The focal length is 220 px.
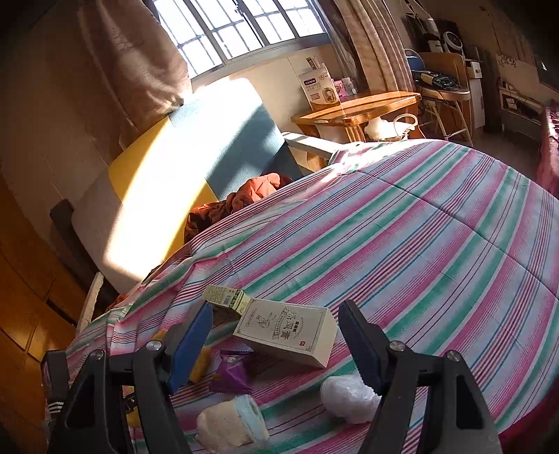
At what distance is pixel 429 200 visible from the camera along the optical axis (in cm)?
28.6

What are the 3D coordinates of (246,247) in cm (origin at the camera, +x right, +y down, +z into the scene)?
(-5.2, 0.6, 40.0)

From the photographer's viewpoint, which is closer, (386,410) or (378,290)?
(386,410)

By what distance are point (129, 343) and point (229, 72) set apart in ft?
4.108

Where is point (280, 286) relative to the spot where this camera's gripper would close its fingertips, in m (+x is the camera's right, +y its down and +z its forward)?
(0.006, 0.025, 0.176)

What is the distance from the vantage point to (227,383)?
0.642 feet

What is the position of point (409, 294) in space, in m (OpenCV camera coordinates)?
(0.157, 0.059, 0.210)

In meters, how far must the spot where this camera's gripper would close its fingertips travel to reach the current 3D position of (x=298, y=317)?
0.085

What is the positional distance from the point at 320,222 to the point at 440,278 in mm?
219

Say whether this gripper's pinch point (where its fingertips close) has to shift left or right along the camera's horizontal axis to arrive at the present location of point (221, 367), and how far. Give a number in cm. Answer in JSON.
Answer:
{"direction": "left", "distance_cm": 6.1}

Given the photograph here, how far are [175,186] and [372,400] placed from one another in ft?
3.032

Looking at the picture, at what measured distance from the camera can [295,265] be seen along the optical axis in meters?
0.319

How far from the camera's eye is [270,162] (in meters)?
0.860

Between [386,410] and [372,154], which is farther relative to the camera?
[372,154]

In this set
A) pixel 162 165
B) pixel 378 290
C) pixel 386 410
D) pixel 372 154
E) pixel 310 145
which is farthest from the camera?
pixel 162 165

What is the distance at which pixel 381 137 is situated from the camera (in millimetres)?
757

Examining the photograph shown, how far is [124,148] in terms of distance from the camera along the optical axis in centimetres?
81.9

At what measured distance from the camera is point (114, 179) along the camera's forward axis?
2.406 feet

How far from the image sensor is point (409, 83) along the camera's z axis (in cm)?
88.5

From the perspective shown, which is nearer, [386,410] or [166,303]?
[386,410]

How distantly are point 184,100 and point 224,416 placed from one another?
108.7 centimetres

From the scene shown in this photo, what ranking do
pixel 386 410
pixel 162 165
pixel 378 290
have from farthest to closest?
pixel 162 165
pixel 378 290
pixel 386 410

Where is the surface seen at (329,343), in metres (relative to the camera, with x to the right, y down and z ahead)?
(0.057, 0.102, 0.200)

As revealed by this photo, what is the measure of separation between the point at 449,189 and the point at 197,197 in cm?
86.3

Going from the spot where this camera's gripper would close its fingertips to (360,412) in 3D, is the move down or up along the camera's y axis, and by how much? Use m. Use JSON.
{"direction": "down", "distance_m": 0.103}

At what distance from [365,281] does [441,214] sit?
0.559 feet

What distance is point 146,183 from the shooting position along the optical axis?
0.778m
